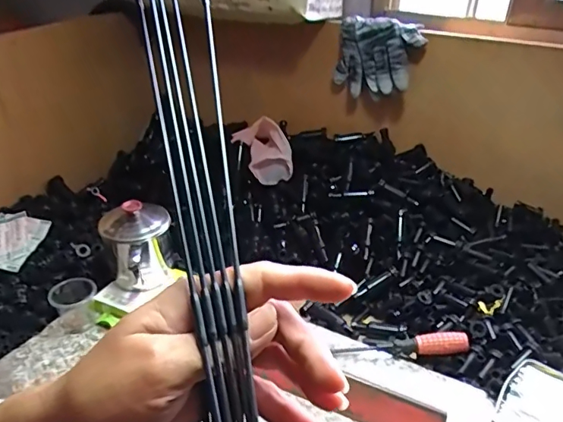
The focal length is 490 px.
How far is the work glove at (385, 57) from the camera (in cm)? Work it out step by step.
Endpoints: (339, 42), (427, 41)
Physical size: about 13.1 cm
Size in the image = sqrt((427 - 339)^2 + (42 - 41)^2) = 88 px
Depth = focal length * physical size / size in the image = 490 * 13.1 / 88 = 72.9 cm
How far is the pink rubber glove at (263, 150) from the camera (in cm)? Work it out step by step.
Endpoints: (249, 125), (286, 181)
Physical size: about 11.3 cm
Size in the image = sqrt((286 - 249)^2 + (181 - 125)^2) = 67 px
Depth = focal length * physical size / size in the image = 490 * 11.3 / 67 = 82.6 cm
